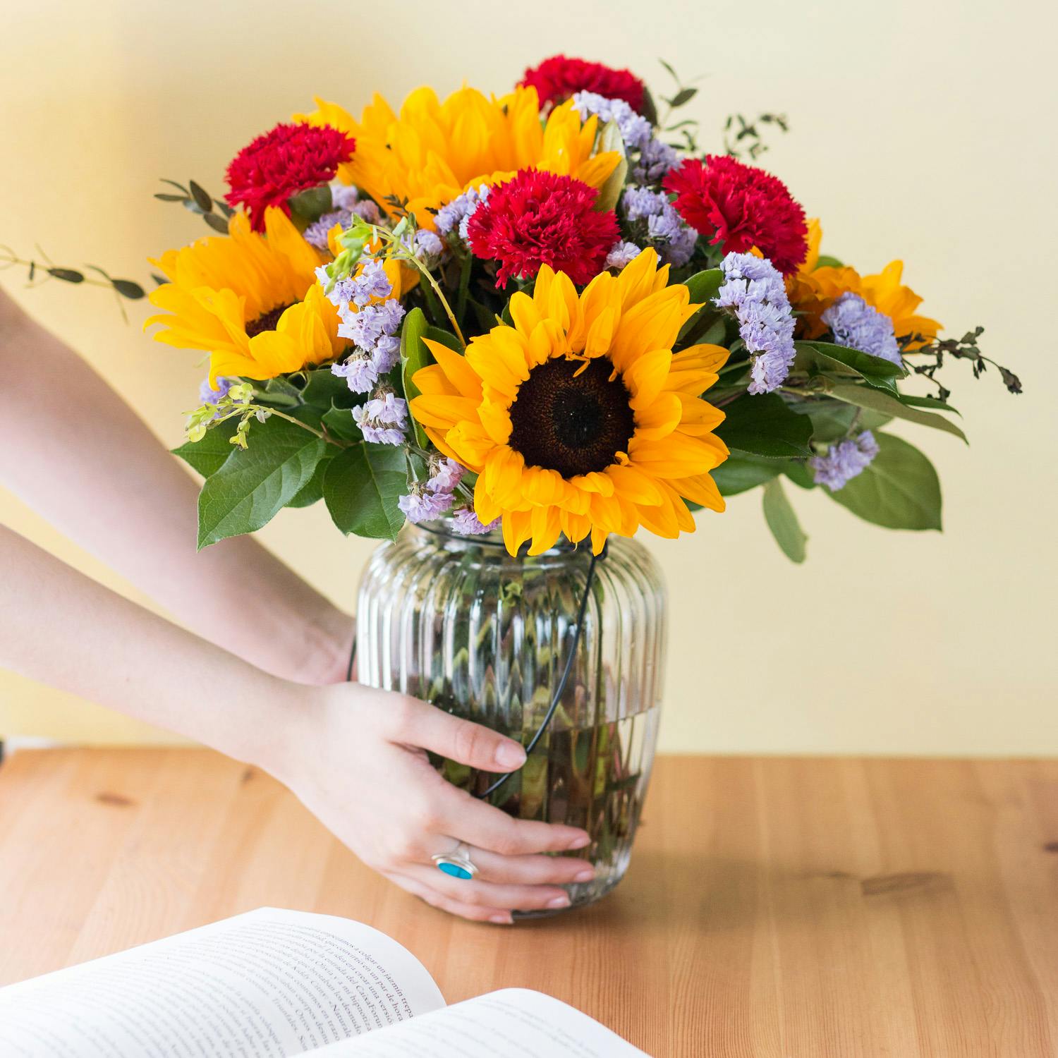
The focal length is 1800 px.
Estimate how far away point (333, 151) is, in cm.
80.1
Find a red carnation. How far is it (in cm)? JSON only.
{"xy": [543, 228], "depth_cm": 74.9}
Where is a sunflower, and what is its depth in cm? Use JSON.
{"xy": [581, 410], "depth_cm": 76.3}
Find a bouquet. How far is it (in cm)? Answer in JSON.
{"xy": [542, 329], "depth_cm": 74.4}
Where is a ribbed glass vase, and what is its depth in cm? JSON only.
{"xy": [518, 664], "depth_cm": 87.0}
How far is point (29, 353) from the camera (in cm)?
98.6
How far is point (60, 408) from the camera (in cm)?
98.8
